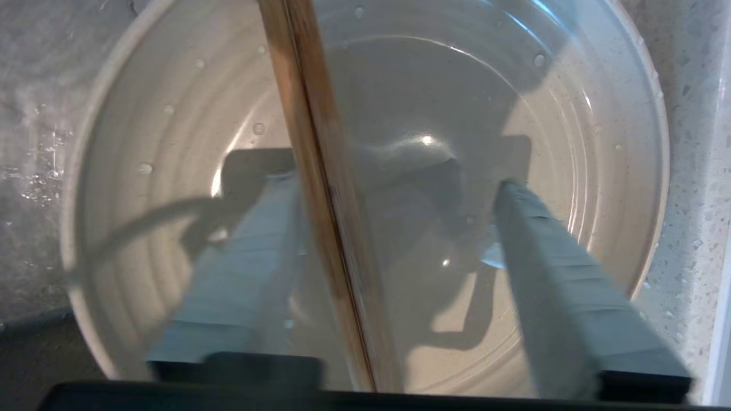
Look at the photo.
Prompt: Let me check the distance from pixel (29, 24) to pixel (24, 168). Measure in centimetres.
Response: 11.4 centimetres

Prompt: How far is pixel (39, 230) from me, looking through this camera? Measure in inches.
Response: 12.5 inches

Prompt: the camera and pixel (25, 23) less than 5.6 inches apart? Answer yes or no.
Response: No

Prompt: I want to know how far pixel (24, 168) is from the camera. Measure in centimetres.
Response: 30.4 centimetres

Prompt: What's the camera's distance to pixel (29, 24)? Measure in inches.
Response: 11.0 inches

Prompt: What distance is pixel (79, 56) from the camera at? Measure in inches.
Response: 11.5 inches

